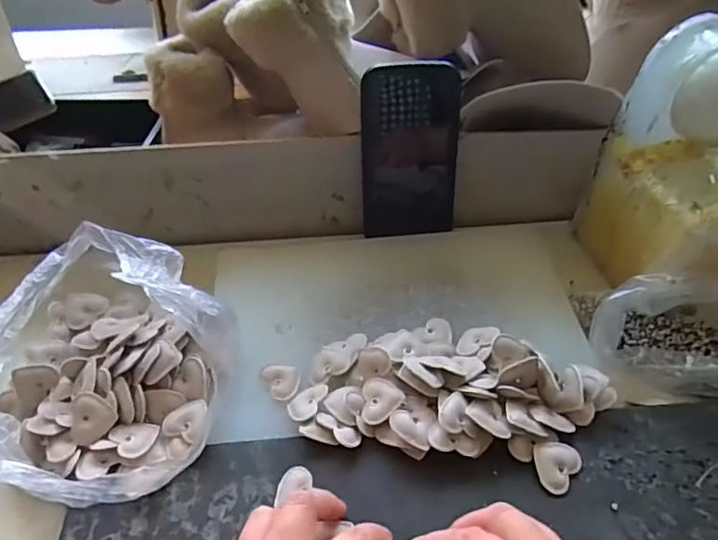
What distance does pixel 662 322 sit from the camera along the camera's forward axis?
467 millimetres

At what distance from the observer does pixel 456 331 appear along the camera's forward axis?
45.0 cm

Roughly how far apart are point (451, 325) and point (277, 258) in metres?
0.164

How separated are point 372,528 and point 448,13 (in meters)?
0.433

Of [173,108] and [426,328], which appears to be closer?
[426,328]

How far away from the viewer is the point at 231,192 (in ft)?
1.720

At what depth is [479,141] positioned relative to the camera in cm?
49.9

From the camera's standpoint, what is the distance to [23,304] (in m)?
0.398

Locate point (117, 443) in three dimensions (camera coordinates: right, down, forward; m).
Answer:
(-0.160, 0.115, 0.379)

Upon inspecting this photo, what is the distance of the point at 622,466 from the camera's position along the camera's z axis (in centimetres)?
37.4

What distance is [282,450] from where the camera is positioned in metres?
0.388

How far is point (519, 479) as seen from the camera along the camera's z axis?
0.369 metres

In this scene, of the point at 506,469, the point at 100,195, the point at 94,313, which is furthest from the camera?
the point at 100,195

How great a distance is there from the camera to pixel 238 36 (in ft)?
1.665

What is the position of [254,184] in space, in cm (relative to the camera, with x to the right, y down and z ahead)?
(-9.6, -7.8, 52.5)

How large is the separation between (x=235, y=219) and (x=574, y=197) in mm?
315

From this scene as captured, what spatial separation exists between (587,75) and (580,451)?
1.194ft

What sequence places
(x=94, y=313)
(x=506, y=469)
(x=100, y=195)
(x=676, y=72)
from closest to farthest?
(x=506, y=469), (x=676, y=72), (x=94, y=313), (x=100, y=195)

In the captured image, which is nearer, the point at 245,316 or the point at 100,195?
the point at 245,316

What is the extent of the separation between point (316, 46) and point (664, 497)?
16.61 inches

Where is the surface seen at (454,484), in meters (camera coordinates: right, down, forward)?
(0.062, 0.140, 0.375)

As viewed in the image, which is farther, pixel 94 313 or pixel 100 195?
pixel 100 195

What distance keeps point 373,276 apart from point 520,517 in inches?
9.45
